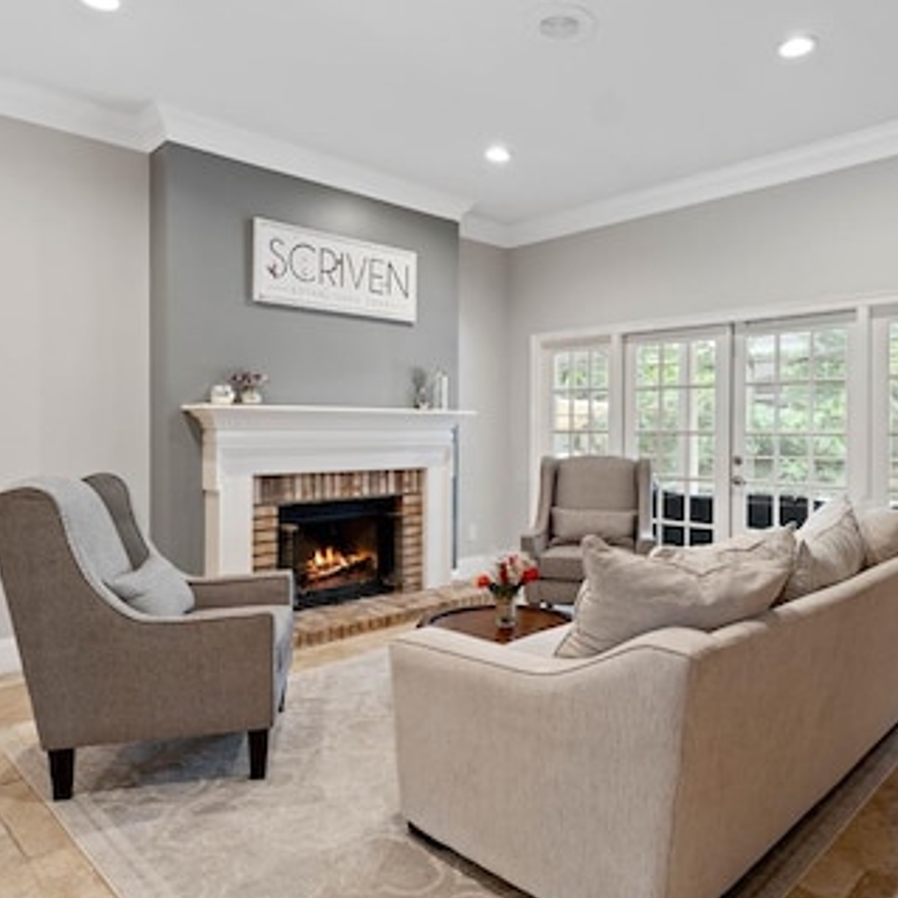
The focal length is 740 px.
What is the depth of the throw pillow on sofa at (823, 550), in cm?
234.0
